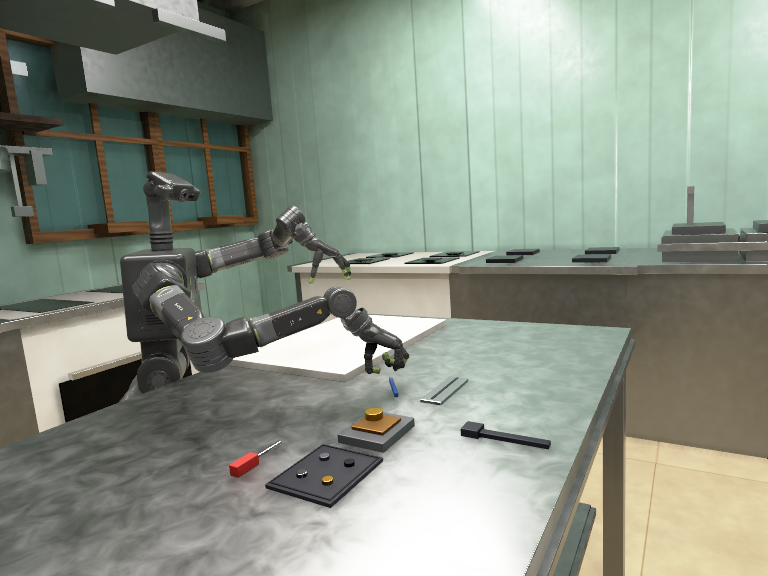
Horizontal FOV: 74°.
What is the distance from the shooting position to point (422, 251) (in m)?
4.097

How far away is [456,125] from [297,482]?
11.178 ft

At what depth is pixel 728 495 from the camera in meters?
2.174

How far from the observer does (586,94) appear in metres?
3.293

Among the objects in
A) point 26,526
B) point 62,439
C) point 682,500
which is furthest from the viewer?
point 682,500

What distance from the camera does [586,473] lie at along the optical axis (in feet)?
2.793

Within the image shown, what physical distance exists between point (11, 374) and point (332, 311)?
196.2 cm

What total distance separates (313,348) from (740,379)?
215.1 cm

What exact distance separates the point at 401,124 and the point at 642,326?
2358 mm

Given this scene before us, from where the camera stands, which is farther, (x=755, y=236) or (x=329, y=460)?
(x=755, y=236)

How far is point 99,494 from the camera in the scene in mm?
820

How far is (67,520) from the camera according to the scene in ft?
2.472

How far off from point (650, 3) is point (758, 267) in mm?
1767

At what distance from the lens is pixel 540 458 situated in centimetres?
83.5

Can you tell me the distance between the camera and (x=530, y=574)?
0.598 metres

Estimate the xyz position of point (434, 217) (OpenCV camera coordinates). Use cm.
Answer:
(39.8, -55.5, 399.2)

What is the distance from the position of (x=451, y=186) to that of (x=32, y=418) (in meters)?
2.974

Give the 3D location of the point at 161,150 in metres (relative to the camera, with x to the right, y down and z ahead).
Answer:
(-1.763, -1.089, 4.015)

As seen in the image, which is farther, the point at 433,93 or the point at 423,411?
the point at 433,93

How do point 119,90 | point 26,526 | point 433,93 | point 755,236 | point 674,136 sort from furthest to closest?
point 433,93
point 119,90
point 674,136
point 755,236
point 26,526

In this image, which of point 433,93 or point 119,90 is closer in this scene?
point 119,90

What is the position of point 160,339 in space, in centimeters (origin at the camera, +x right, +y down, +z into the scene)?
(-63.2, 14.6, 143.3)

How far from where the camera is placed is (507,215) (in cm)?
369.2
